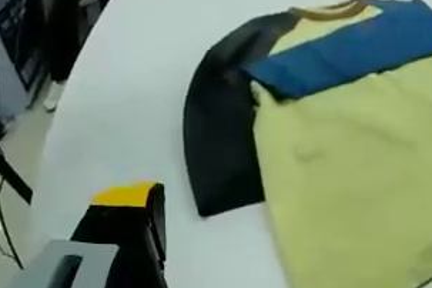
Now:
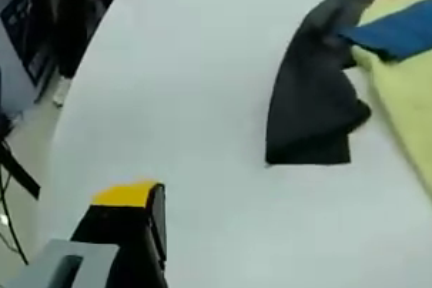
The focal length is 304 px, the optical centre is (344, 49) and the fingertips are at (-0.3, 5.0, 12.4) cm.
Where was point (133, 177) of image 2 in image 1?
[129, 179]
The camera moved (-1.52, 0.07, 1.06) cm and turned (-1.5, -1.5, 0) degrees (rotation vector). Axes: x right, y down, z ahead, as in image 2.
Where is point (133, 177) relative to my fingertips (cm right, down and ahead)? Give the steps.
In image 1: (129, 179)
Lens distortion: too large to triangulate
Depth ~ 21.5 cm
Right of the camera ~ -19.9 cm
Down from the camera ~ 12.0 cm
Offset = (right, down, depth) - fingertips = (-19.9, 12.0, 21.5) - (-0.3, 5.0, 12.4) = (-19.6, 7.0, 9.1) cm
Would closing now pinch that exact spot? no
